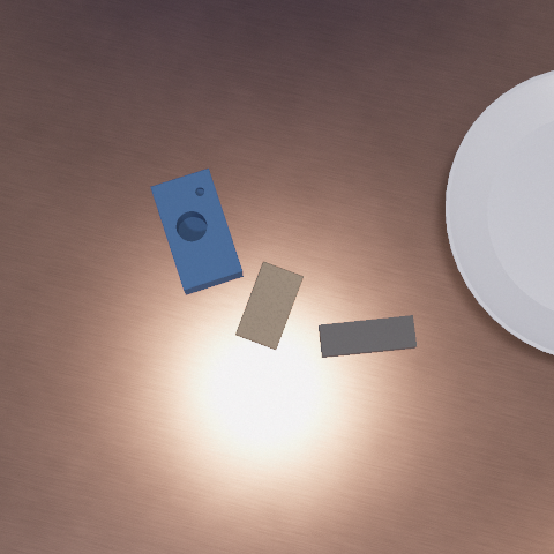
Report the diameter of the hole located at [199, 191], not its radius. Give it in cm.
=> 0.6 cm
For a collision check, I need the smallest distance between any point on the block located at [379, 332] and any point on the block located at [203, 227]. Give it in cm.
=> 6.1 cm
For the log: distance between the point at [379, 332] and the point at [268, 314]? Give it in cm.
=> 7.4 cm
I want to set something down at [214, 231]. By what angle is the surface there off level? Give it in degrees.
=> 0 degrees
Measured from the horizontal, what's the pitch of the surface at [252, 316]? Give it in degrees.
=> 0 degrees
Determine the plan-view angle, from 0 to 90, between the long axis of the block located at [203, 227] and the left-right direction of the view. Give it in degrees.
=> 72 degrees
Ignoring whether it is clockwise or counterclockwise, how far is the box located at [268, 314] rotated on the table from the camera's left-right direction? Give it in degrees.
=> 70 degrees
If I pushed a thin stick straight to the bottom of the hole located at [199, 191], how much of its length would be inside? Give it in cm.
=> 0.5 cm
